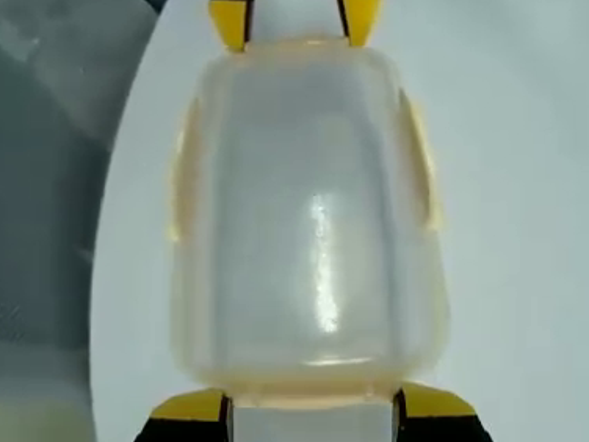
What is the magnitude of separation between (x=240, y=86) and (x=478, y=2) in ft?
1.145

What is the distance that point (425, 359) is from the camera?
0.160m

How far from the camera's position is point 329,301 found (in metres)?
0.166

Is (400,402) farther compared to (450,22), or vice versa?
(450,22)

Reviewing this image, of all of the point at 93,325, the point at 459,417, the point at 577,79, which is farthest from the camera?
the point at 577,79

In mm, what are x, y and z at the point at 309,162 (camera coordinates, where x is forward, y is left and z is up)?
(199, -9, 36)

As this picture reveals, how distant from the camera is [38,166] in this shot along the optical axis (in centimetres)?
21.0

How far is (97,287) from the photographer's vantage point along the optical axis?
0.676 feet

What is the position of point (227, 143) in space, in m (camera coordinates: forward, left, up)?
(0.210, 0.043, 0.050)

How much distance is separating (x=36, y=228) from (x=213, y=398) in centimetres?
21.1

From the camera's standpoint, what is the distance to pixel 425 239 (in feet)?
0.604

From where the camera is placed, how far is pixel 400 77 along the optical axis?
0.255 meters

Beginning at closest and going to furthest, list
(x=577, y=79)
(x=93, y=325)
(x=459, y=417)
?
(x=459, y=417) → (x=93, y=325) → (x=577, y=79)

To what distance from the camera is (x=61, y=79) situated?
23.0cm

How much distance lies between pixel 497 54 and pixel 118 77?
403 millimetres

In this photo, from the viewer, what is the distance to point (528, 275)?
0.184m

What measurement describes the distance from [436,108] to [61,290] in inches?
12.92

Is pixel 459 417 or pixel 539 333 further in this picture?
pixel 539 333

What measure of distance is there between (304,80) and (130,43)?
0.794 ft

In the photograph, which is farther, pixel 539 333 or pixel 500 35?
pixel 500 35

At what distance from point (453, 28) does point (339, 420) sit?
37.6cm

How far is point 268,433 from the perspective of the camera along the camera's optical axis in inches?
6.43

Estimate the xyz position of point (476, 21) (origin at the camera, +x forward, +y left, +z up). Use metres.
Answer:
(0.295, -0.210, 0.238)
